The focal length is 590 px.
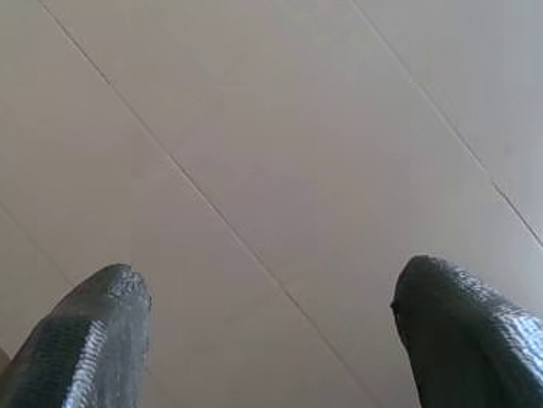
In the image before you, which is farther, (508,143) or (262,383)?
(262,383)

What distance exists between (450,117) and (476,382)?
0.518 metres

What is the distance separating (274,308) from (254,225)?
0.350ft

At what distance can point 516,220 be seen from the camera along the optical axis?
0.570 meters

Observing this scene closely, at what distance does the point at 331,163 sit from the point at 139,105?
0.224 metres

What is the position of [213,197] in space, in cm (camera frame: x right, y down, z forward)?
(-6.6, -0.7, 65.3)

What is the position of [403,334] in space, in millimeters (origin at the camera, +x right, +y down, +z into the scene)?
(23, 22, 101)

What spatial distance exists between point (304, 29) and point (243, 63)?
7.0 centimetres

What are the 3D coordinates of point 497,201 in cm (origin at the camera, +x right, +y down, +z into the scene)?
(21.1, -0.1, 57.0)

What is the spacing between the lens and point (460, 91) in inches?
21.70

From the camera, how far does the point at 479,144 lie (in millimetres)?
560

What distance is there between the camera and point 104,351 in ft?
0.221

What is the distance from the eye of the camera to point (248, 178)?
24.88 inches

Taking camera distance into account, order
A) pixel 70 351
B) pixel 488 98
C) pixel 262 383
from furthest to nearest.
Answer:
pixel 262 383
pixel 488 98
pixel 70 351

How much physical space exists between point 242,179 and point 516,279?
0.291 metres

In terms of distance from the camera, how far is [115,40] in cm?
64.2

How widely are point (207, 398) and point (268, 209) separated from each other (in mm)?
292

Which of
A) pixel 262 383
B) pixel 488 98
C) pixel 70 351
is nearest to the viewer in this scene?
pixel 70 351

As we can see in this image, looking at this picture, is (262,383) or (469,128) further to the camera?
(262,383)

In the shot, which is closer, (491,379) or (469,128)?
(491,379)

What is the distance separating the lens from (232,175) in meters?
0.637

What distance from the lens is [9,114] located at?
2.378 ft

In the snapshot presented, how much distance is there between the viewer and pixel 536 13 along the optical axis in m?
0.514
